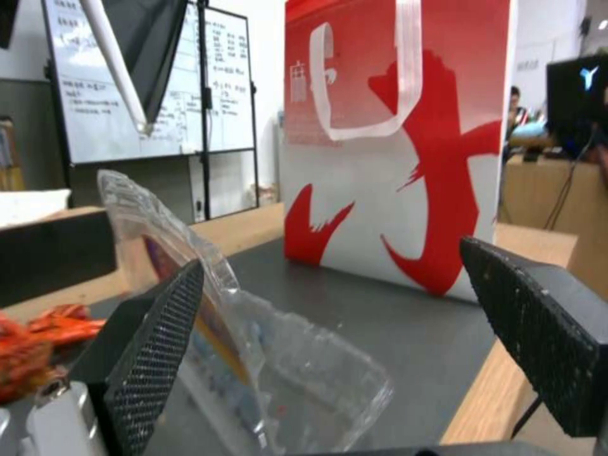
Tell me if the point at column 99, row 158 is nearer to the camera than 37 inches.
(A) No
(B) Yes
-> A
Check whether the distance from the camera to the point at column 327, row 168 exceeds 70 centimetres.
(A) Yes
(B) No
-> B
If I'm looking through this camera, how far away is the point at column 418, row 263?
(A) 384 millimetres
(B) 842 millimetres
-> A
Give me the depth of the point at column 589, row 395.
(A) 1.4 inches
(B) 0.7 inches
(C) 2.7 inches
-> C
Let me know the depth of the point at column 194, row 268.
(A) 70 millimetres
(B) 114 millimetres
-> B
